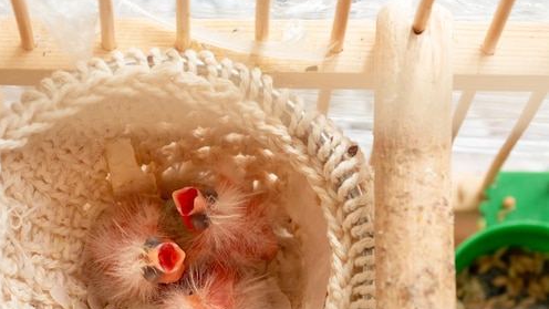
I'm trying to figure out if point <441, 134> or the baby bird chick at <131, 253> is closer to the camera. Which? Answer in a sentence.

Of the two, point <441, 134> and the baby bird chick at <131, 253>, the one nearest the camera is point <441, 134>.

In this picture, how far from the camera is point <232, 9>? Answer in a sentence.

The z-distance from the camera to point <232, 9> is 25.9 centimetres.

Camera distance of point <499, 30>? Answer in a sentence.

From the viewpoint of this photo, point <499, 30> is 24.0 centimetres away.

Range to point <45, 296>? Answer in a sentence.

The distance from the camera to point <45, 296> comes out to 26.5 centimetres.

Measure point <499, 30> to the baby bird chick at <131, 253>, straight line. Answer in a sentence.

Measured in 3D, the distance from point <499, 30> to the baby bird chick at <131, 253> is 9.3 centimetres.

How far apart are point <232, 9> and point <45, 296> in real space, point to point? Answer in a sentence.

In the real scene, point <232, 9> and point <45, 296> are separated by 7.4 centimetres, point to point.

